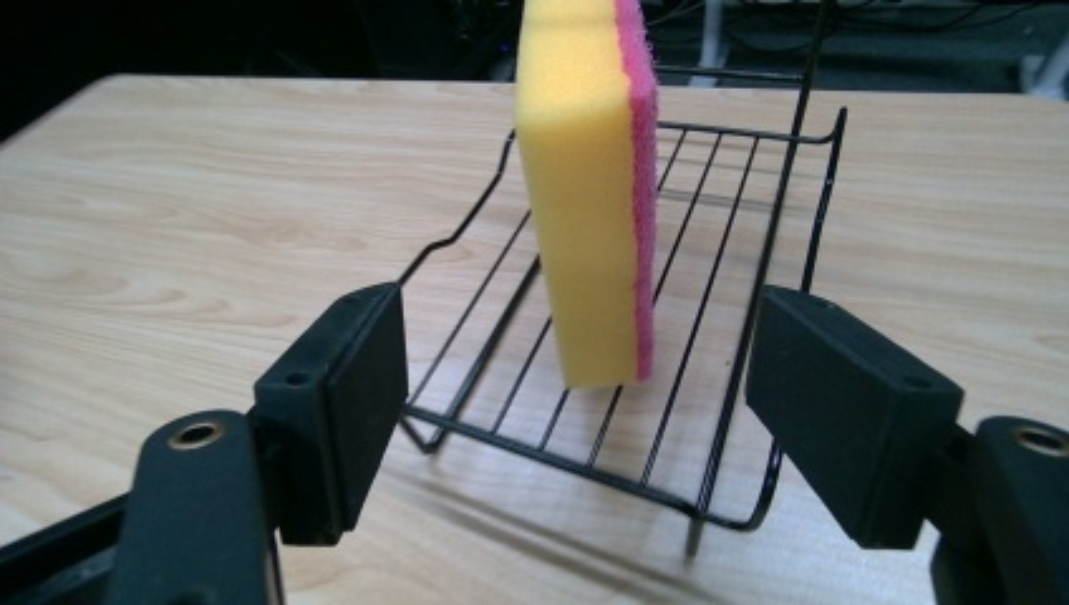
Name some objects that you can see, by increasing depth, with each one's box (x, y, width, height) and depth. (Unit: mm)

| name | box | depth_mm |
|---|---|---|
| yellow and pink sponge | [517, 0, 141, 386] | 117 |
| black wire rack | [401, 0, 446, 555] | 246 |

